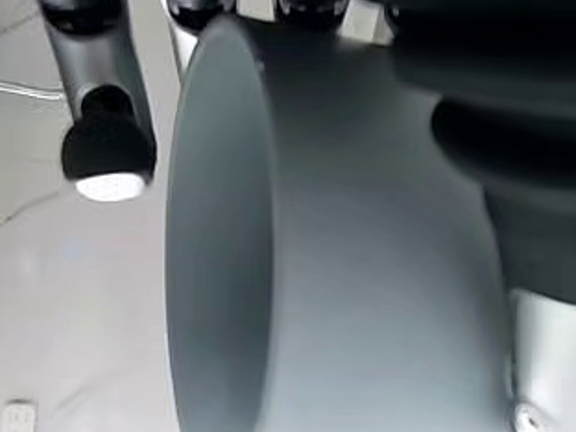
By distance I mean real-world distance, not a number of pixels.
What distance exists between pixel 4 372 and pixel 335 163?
1373 millimetres

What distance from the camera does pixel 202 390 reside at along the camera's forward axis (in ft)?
0.437

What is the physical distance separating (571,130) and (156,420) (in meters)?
1.469

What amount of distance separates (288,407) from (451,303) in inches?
1.14

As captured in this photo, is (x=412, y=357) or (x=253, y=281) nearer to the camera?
(x=412, y=357)

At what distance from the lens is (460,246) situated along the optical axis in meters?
0.086

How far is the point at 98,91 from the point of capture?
0.420 ft

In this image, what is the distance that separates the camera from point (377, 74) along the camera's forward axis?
9.5 cm

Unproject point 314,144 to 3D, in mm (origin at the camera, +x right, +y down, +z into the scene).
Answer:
(4, -10, 88)

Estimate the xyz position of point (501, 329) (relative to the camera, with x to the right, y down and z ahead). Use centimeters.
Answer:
(3.3, 1.7, 8.6)

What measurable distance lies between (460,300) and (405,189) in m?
0.018

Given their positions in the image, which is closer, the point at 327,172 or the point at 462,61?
the point at 462,61

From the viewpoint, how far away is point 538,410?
8.1 centimetres

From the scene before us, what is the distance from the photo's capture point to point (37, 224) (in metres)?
1.296

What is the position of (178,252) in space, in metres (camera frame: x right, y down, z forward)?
(-0.029, 0.010, 0.154)

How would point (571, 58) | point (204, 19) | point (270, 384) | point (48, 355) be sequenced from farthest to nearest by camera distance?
1. point (48, 355)
2. point (204, 19)
3. point (270, 384)
4. point (571, 58)

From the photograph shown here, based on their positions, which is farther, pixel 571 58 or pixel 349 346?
pixel 349 346

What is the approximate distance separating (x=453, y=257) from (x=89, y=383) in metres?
1.389

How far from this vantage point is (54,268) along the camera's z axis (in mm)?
1307

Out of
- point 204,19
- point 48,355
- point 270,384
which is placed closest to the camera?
point 270,384

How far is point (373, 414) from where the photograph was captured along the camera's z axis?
0.253 ft

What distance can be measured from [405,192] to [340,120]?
15 mm

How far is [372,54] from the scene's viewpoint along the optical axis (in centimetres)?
9.8
